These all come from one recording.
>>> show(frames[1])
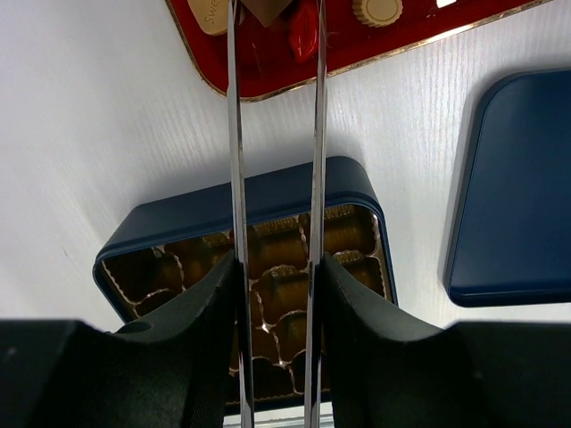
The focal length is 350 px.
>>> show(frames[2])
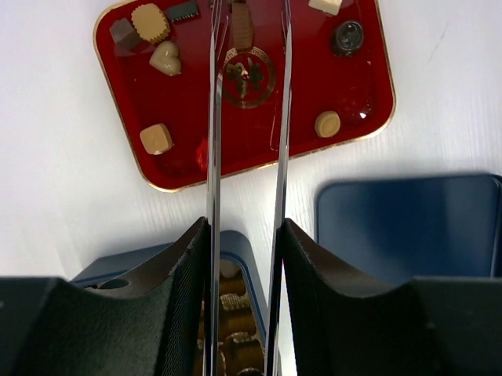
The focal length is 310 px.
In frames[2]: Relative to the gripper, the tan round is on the right.
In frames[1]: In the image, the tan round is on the right.
